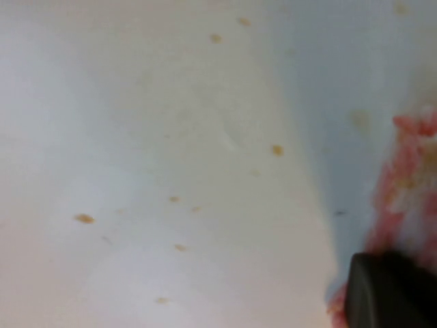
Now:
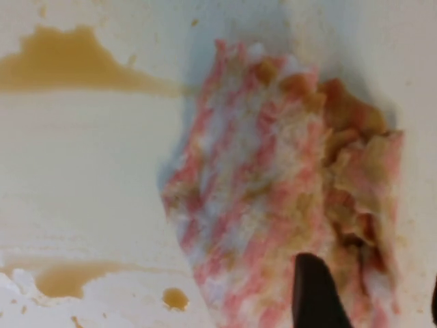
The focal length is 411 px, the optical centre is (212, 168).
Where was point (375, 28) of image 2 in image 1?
out of view
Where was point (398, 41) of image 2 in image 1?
out of view
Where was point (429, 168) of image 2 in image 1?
out of view
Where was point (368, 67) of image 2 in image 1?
out of view
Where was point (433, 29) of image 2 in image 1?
out of view
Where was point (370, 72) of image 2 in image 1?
out of view
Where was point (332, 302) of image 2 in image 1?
on the gripper
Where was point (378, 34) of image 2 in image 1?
out of view
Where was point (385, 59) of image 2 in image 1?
out of view
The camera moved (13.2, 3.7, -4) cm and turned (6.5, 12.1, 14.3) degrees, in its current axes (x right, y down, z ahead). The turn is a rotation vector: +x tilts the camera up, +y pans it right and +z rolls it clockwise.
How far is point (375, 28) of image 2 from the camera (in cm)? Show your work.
In image 1: out of view, so can't triangulate
Depth ~ 18.7 cm
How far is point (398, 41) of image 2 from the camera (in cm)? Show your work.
In image 1: out of view, so can't triangulate
Depth ~ 18.8 cm
